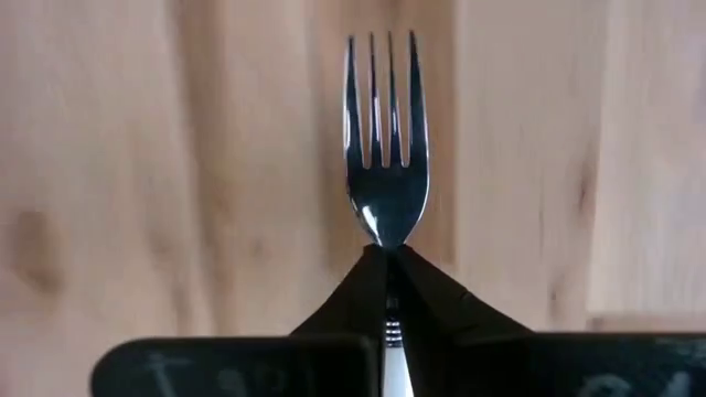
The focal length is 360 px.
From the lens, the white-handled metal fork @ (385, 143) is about 0.108 m away.
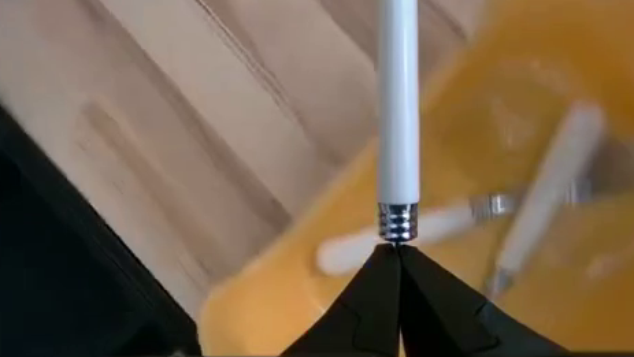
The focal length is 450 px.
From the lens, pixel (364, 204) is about 0.230 m away.
